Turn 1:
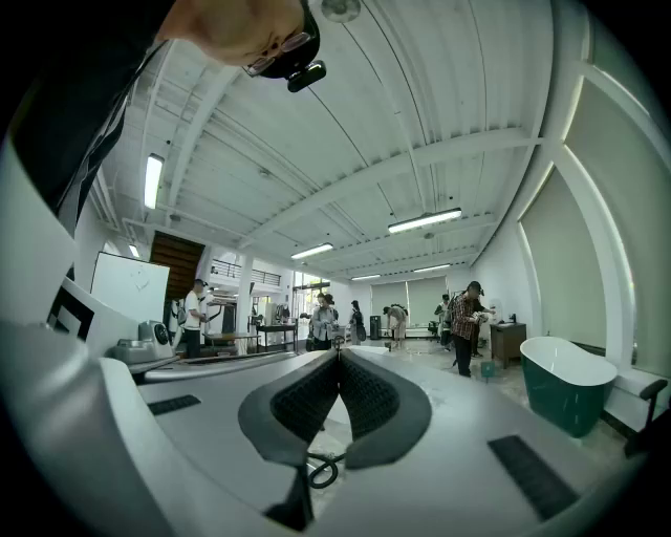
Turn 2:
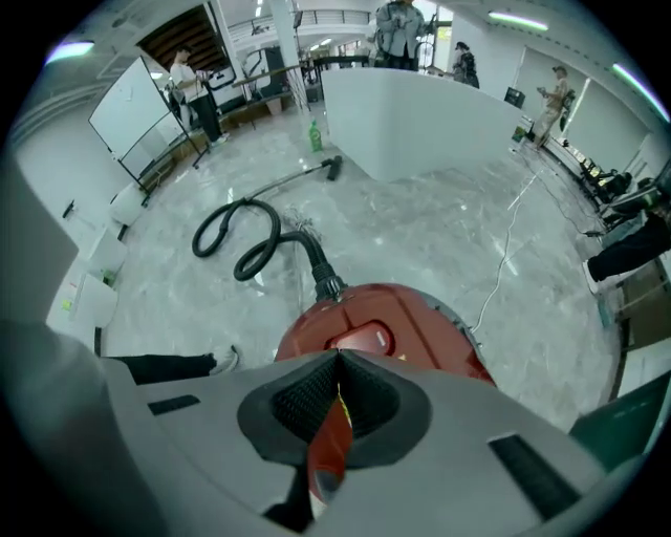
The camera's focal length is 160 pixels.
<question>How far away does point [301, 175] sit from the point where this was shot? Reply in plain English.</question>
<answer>The z-distance from the camera to point [301, 175] is 0.89 m.</answer>
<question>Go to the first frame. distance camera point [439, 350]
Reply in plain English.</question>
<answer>Point [439, 350] appears at a camera distance of 3.80 m.</answer>
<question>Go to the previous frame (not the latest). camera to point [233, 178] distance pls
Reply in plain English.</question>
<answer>The camera's distance to point [233, 178] comes out to 1.79 m.</answer>
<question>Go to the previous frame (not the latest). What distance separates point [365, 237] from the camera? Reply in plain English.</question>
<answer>Measured from the camera, point [365, 237] is 3.62 m away.</answer>
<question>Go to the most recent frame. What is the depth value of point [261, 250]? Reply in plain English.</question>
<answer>Along the camera's viewing axis, point [261, 250] is 0.71 m out.</answer>
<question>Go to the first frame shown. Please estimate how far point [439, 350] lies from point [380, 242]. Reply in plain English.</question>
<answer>Point [439, 350] and point [380, 242] are 3.52 m apart.</answer>
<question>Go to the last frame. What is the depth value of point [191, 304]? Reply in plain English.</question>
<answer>Point [191, 304] is at a depth of 0.65 m.</answer>
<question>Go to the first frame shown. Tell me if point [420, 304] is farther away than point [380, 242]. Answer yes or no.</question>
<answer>yes</answer>
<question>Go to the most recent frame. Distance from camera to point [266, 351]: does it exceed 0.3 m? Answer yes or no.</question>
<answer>yes</answer>
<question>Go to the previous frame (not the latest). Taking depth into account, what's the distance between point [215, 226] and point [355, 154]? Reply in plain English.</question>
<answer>Going straight from point [215, 226] to point [355, 154] covers 2.96 m.</answer>
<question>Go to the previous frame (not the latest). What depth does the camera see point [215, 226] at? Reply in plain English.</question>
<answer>Point [215, 226] is at a depth of 2.70 m.</answer>
